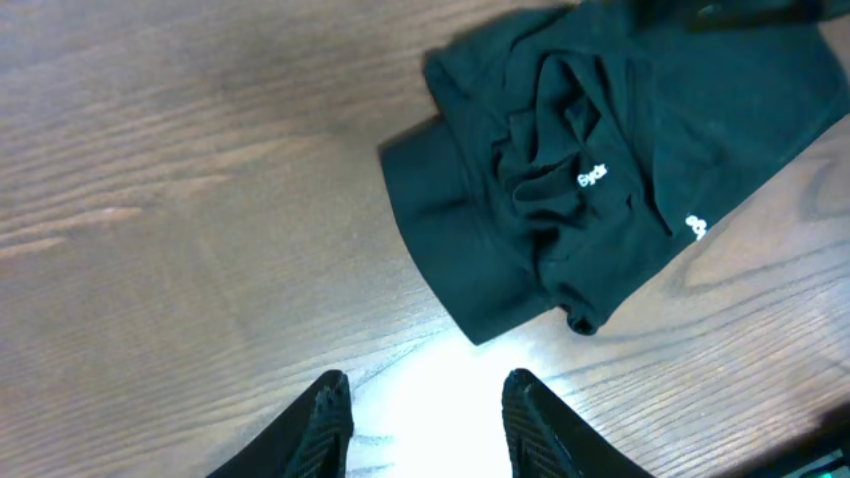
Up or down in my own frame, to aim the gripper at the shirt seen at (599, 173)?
Down.
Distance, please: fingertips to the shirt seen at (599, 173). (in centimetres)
Approx. 27.7 centimeters.
